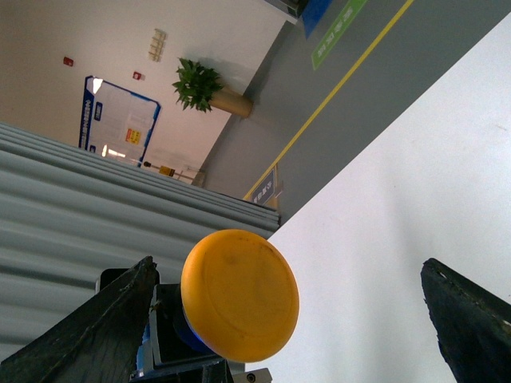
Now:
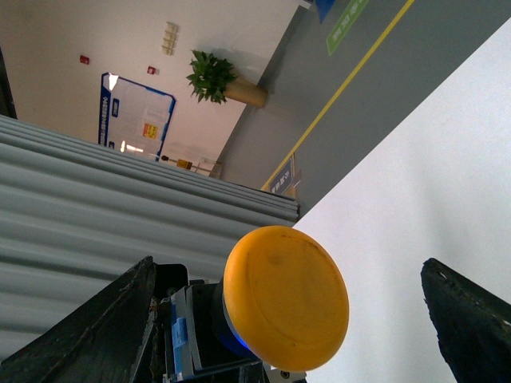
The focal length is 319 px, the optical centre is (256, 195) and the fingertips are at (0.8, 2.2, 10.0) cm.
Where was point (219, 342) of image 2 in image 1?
[179, 336]
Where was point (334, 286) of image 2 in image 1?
[286, 286]
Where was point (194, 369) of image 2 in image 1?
[154, 365]
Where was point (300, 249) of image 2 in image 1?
[256, 251]
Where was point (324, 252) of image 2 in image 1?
[279, 255]
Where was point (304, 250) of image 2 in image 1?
[259, 252]
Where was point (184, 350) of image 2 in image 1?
[146, 346]
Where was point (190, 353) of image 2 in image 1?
[151, 348]
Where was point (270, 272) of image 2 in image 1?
[225, 271]
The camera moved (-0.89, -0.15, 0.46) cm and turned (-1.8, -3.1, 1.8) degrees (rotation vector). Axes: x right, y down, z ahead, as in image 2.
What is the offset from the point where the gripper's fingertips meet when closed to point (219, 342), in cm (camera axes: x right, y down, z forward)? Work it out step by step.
Same point in image 1: (179, 336)
Lens distortion: too large to triangulate
Depth by eye: about 9.9 cm
Right of the camera = (x - centre x) * depth / focal length = (219 - 256) * 9.9 / 319 = -1.1 cm
Down from the camera = (y - centre y) * depth / focal length = (342 - 195) * 9.9 / 319 = 4.6 cm
From the fingertips = (right, down, depth) - fingertips = (-1.1, 4.6, 9.9) - (0.8, 2.2, 10.0) = (-1.9, 2.4, -0.1) cm
Is that point where the fingertips would close? no
